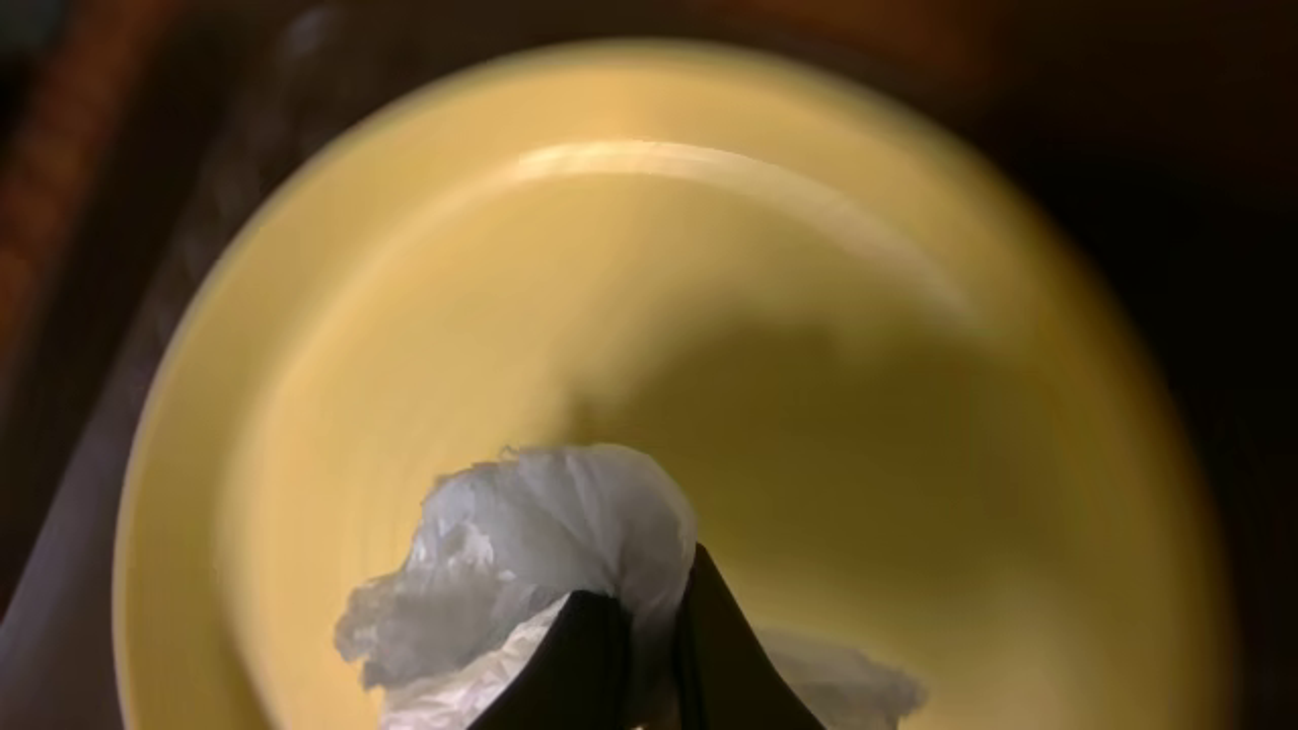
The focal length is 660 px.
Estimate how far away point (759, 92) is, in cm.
11.0
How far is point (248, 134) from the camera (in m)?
0.157
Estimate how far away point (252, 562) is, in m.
0.138
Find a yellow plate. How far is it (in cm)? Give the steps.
Location: (645, 246)
Edge pixels: (155, 387), (1148, 387)
Size in the image = 1148 - 155 = 993 px
Actual size: about 18.4 cm
Distance from the camera = focal length * actual size / size in the image = 660 * 18.4 / 993 = 12.2 cm
